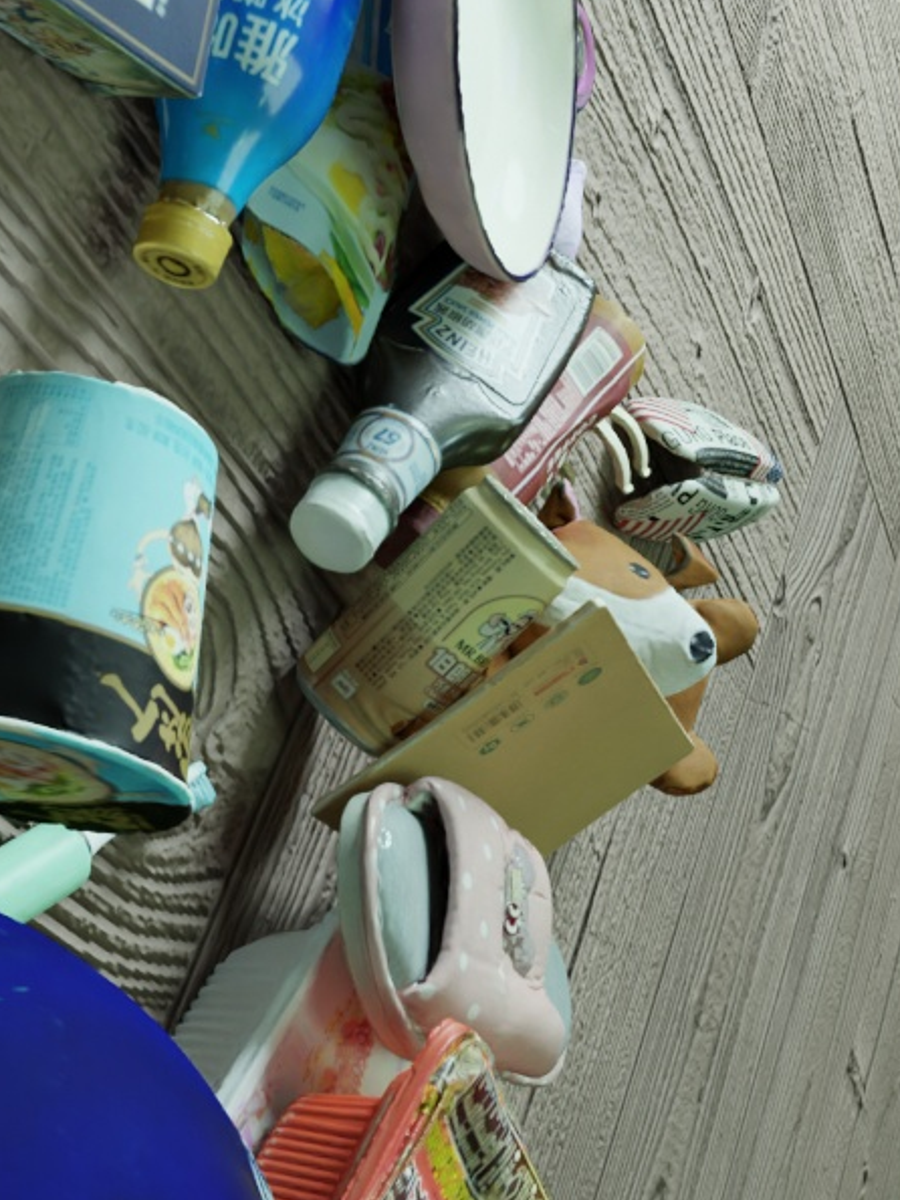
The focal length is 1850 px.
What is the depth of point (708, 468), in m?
1.053
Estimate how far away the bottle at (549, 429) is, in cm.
84.7
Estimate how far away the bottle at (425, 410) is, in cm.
78.0
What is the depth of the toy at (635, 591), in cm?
93.7
